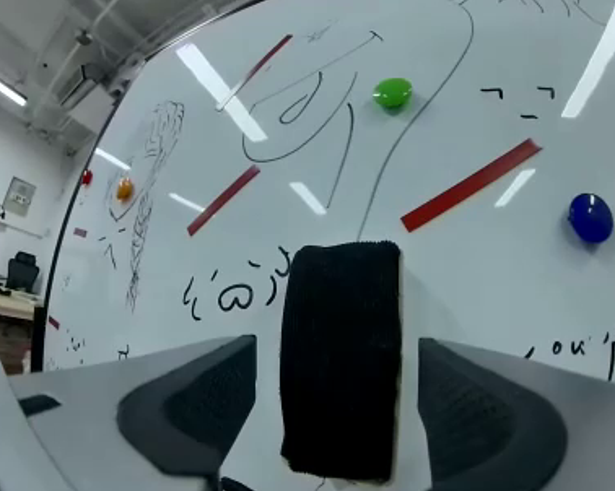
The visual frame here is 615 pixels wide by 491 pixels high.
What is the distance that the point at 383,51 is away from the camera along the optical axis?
0.17 meters

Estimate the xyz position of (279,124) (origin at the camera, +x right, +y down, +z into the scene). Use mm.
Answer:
(-26, -103, 194)

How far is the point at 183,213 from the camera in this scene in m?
0.21

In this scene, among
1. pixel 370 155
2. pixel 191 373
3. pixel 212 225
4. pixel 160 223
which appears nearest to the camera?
pixel 191 373

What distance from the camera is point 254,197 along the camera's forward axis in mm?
182

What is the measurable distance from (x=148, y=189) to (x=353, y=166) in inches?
8.96

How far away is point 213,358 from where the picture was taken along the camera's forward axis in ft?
0.29

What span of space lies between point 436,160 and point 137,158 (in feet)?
1.14

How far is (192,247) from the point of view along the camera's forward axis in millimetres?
194

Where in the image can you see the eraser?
[340,358]

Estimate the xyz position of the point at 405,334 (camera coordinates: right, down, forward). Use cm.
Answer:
(5.0, 4.7, 11.9)

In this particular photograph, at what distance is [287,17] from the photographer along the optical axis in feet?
0.83

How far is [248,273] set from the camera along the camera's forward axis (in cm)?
16.6

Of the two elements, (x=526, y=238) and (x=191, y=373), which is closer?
(x=191, y=373)

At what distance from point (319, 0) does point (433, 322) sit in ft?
1.30

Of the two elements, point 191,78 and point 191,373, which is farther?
point 191,78

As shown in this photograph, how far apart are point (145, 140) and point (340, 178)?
0.965ft

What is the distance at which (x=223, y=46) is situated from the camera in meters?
0.29
